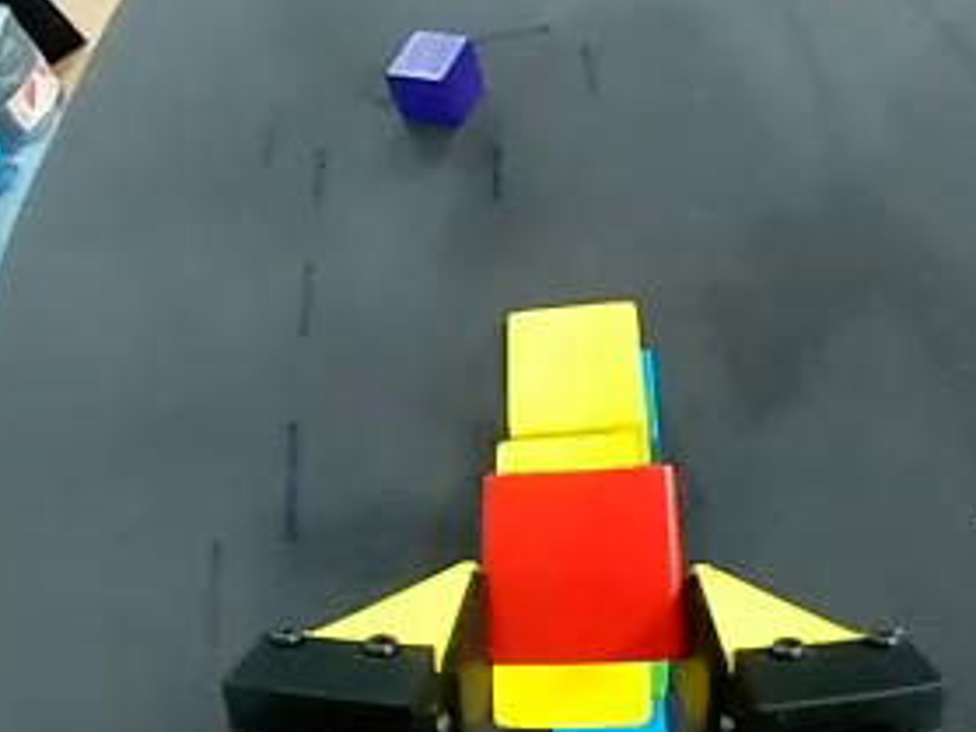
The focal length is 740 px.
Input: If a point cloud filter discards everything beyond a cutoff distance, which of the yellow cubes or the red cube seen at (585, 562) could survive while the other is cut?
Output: The red cube.
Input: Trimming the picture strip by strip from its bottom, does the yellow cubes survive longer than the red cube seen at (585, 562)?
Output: Yes.
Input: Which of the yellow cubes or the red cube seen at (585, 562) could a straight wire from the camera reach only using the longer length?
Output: The yellow cubes.
